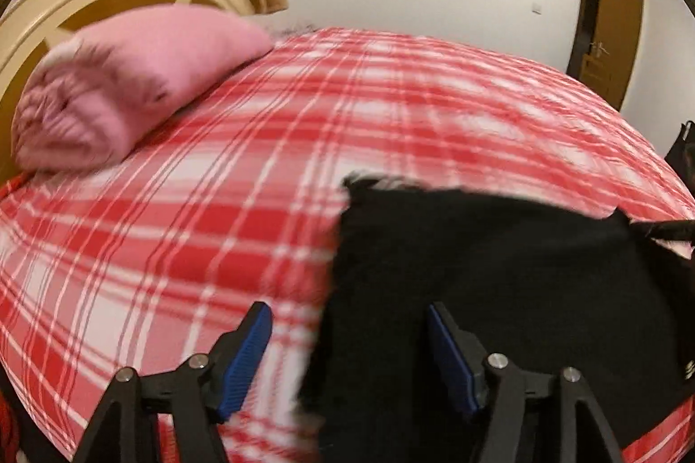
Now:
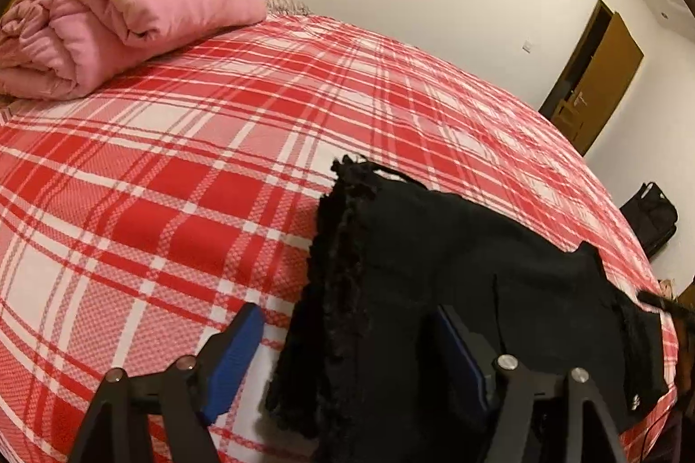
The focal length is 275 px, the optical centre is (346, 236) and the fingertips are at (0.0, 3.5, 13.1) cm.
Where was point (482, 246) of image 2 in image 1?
[494, 233]
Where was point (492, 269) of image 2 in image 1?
[505, 256]
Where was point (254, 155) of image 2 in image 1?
[279, 186]
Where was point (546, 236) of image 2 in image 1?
[577, 207]
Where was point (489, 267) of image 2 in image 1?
[502, 254]
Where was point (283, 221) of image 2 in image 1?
[309, 240]
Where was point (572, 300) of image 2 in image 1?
[603, 274]
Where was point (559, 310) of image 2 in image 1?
[587, 286]
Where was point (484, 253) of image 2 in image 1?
[496, 240]
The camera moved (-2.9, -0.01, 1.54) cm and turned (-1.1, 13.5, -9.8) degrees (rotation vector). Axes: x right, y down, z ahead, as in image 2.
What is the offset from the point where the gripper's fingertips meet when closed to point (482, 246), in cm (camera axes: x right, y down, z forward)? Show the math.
In image 1: (494, 233)
Lens distortion: noticeable, but triangulation still works here
With the camera's turn undone = (494, 233) rotated by (1.1, -13.5, 9.8) degrees = (418, 246)
Parallax in x = 418 − 482 = -64 px
Pixels from centre = 418 − 346 = 72 px
Depth = (focal length × move right − pixels from centre × move ahead) / parallax = (275 × (-2.9) − 72 × 1.54) / (-64) = (-797.5 − 110.88) / (-64) = -908.38 / (-64) = 14.2 cm
Right of the camera ≈ 7.7 cm
Down from the camera ≈ 0.6 cm
Offset = (right, down, depth) − fingertips = (7.7, 0.6, 14.2) − (0.0, 3.5, 13.1) = (7.7, -2.9, 1.1) cm
Between the fingers? no
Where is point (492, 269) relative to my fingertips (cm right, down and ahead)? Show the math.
In image 1: (505, 256)
Lens distortion: noticeable, but triangulation still works here
With the camera's turn undone = (505, 256) rotated by (1.1, -13.5, 9.8) degrees = (423, 268)
Parallax in x = 423 − 492 = -69 px
Pixels from centre = 423 − 346 = 77 px
Depth = (focal length × move right − pixels from centre × move ahead) / parallax = (275 × (-2.9) − 77 × 1.54) / (-69) = (-797.5 − 118.58) / (-69) = -916.08 / (-69) = 13.3 cm
Right of the camera ≈ 7.9 cm
Down from the camera ≈ 1.8 cm
Offset = (right, down, depth) − fingertips = (7.9, 1.8, 13.3) − (0.0, 3.5, 13.1) = (7.9, -1.7, 0.2) cm
Between the fingers? no
